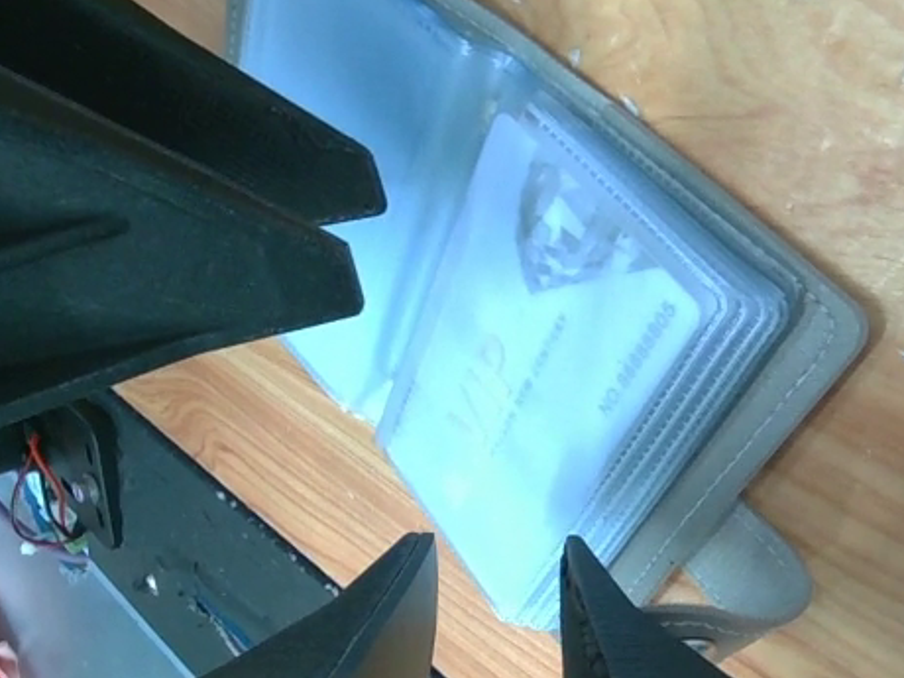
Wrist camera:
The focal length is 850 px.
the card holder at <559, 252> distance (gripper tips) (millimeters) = 54
